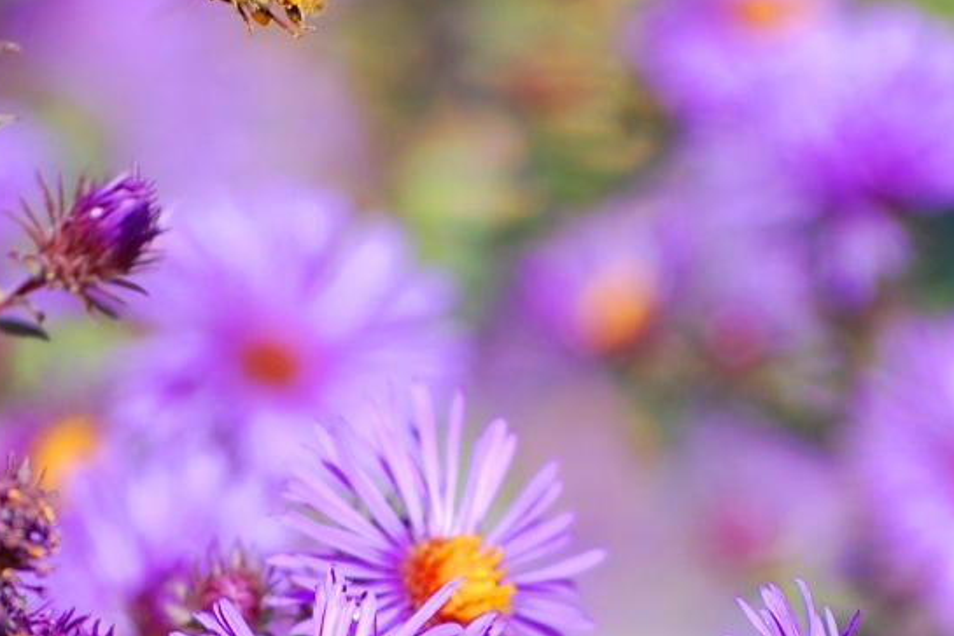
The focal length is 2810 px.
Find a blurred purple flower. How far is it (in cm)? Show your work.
Position in the image: (280, 325)
Edge pixels: (118, 374), (441, 279)
Span in the image = sqrt((441 - 118)**2 + (374 - 279)**2) = 337 px
Physical span ~ 4.3 cm
Distance = focal length * physical span / span in the image = 2810 * 4.3 / 337 = 35.9 cm
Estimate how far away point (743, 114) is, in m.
0.414
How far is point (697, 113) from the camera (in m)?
0.425
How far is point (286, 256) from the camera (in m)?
0.359
